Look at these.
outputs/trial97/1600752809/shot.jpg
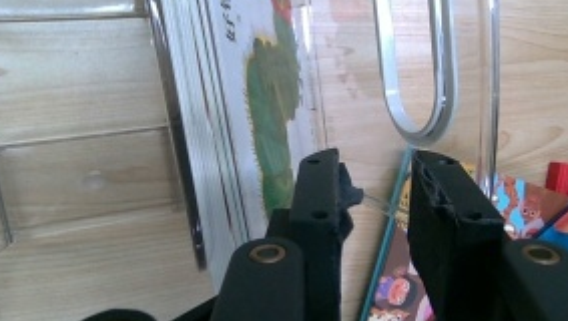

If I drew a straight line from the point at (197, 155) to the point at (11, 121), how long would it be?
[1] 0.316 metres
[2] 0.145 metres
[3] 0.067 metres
2
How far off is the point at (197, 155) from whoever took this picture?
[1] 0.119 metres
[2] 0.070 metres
1
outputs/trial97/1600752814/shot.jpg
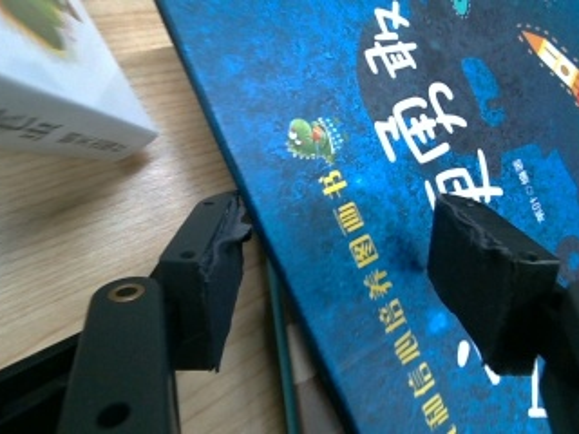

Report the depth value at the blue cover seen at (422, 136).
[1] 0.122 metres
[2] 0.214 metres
1
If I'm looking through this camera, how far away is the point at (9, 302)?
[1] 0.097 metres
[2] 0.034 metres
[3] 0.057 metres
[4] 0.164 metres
1
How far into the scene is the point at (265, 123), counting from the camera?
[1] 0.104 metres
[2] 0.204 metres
1
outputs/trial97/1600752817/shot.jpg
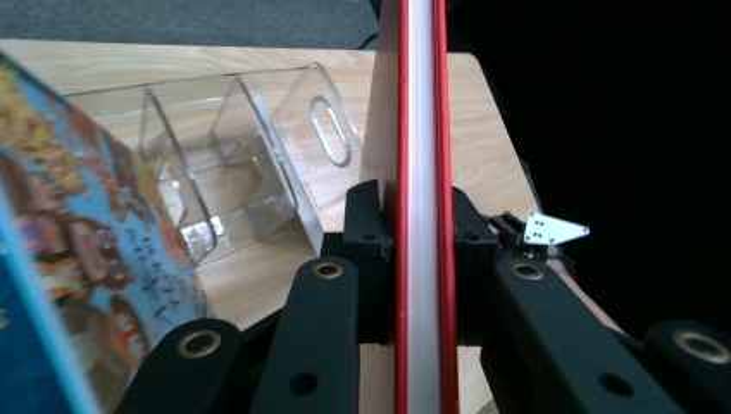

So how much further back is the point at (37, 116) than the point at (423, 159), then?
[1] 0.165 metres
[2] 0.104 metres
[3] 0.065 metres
2
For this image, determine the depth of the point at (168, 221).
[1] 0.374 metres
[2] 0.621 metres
1
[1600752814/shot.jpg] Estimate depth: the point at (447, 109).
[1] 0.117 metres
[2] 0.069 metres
1
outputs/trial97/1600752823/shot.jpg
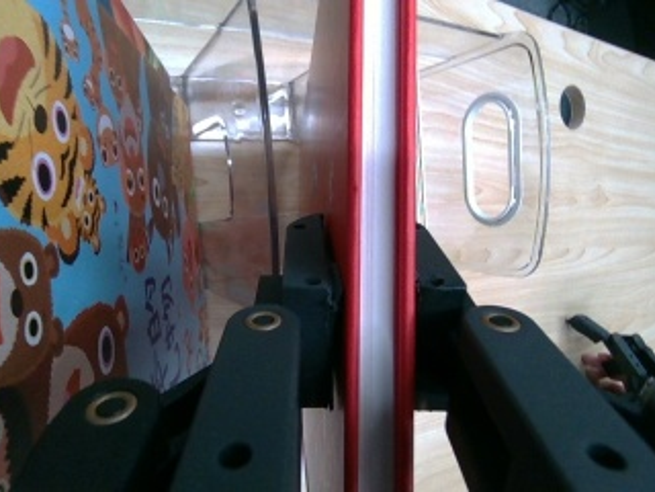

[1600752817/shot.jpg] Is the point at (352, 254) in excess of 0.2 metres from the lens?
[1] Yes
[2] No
2
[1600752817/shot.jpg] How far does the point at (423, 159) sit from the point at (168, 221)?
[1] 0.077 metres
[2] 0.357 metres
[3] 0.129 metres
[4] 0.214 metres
2
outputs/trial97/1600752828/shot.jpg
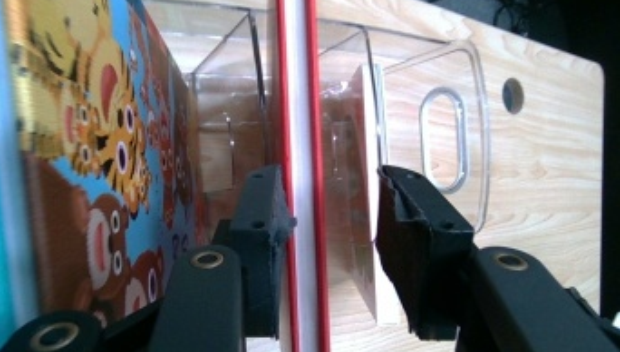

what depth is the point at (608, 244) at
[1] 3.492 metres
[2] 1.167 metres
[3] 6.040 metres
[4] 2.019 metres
2
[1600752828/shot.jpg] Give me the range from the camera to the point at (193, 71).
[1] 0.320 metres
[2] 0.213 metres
1
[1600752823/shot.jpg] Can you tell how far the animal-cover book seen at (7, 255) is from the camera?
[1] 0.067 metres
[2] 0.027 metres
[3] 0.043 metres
1
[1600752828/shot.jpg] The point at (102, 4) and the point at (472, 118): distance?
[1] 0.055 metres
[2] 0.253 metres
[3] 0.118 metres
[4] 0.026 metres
2
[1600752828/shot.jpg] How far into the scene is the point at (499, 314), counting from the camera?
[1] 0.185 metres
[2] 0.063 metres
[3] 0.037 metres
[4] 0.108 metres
2
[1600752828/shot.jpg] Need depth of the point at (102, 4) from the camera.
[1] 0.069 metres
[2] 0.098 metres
2
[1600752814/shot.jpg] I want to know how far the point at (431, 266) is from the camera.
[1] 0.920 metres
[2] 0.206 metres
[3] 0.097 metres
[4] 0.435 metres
3
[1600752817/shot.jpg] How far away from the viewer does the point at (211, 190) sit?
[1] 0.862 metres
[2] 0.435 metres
2
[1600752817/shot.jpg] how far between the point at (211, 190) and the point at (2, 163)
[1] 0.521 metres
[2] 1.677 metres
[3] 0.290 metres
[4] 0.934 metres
3
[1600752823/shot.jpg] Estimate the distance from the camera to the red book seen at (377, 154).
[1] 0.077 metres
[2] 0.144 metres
1
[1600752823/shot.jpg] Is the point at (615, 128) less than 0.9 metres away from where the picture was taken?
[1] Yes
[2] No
1
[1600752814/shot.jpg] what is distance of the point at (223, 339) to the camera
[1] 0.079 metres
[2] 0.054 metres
1
